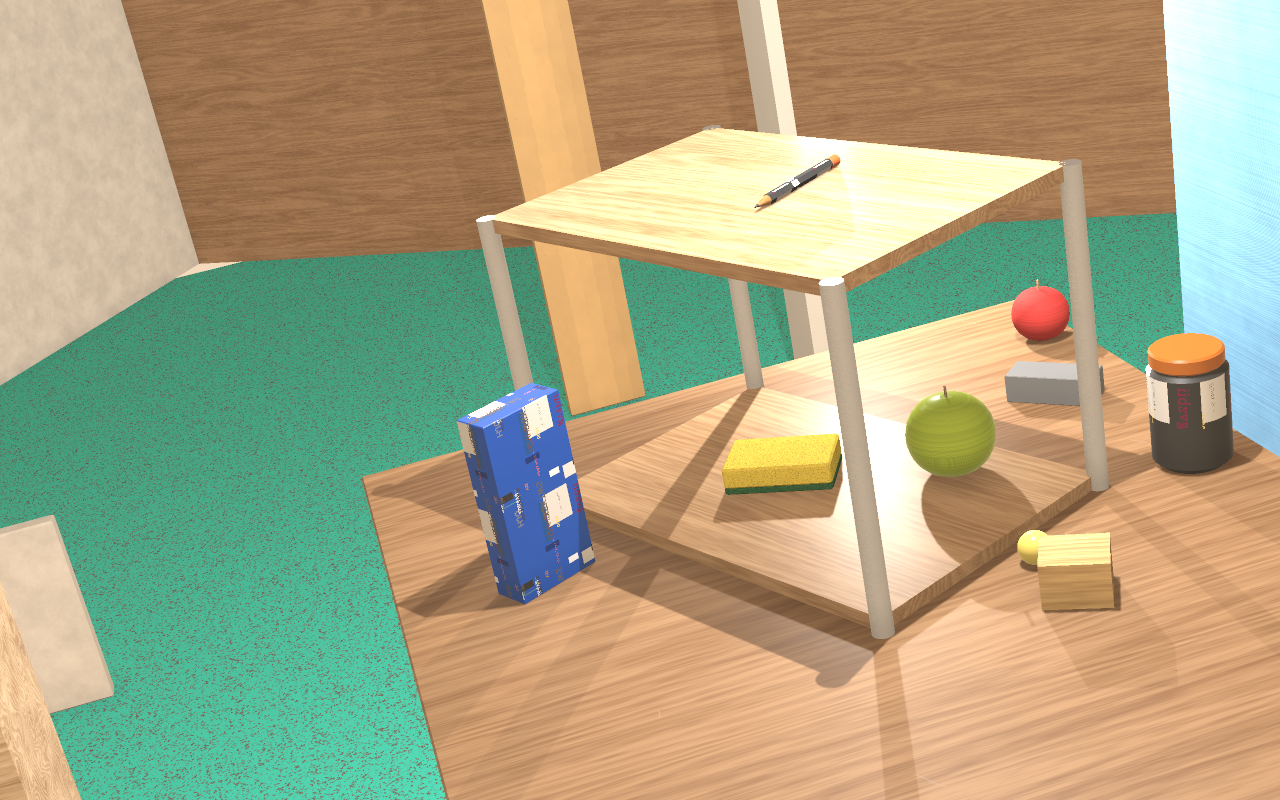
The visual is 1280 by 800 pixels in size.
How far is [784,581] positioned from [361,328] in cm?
374.0

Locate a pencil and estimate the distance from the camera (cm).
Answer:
(799, 181), 149.3 cm

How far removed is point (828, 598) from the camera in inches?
55.85

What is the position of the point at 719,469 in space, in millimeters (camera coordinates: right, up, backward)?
(78, -68, -1684)

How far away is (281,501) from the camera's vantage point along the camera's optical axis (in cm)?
400.0

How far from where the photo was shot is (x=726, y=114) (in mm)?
5062

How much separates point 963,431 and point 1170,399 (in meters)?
0.180

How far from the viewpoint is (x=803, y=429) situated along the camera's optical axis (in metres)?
1.734

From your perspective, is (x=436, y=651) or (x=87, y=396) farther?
(x=87, y=396)

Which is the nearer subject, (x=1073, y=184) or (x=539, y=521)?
(x=1073, y=184)

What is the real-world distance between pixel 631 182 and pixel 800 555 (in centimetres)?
38.9

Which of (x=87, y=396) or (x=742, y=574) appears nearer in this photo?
(x=742, y=574)

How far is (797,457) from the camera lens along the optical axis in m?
1.614

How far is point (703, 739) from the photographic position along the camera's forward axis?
128.9 cm

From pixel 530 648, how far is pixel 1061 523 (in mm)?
471

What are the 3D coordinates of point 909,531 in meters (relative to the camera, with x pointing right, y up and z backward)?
(0.235, -0.115, -1.498)

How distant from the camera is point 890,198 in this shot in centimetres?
142.3

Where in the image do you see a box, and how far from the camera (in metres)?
(527, 491), 1.511 metres

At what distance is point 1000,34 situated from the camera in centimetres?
466.4
